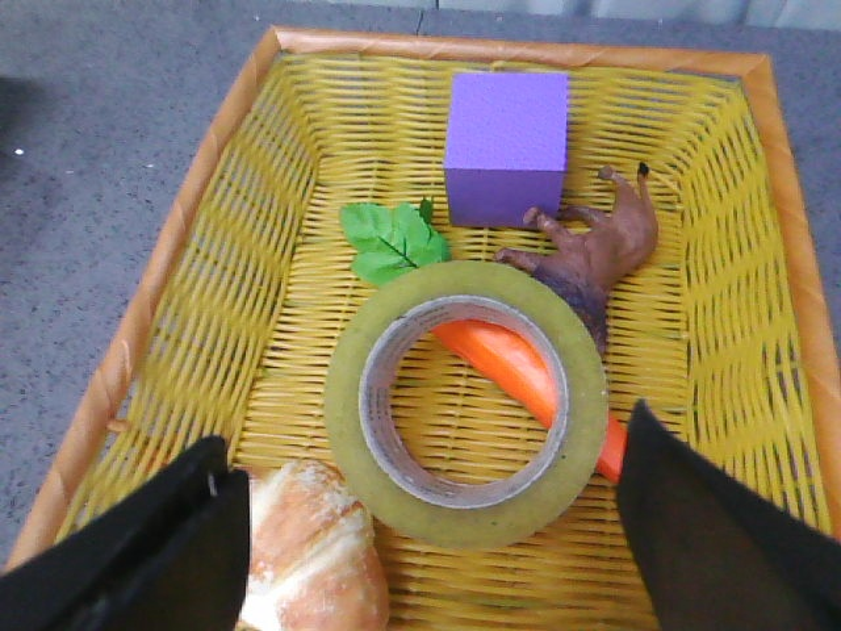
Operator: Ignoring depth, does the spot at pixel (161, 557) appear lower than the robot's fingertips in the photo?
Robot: yes
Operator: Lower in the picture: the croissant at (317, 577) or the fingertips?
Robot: the croissant at (317, 577)
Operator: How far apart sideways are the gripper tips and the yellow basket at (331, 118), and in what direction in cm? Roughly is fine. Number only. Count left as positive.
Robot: +6
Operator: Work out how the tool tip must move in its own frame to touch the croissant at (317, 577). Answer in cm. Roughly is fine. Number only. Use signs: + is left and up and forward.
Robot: (+4, -11, +9)
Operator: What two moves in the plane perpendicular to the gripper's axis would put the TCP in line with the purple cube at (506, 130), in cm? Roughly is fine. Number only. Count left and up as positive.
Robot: (-4, +4)
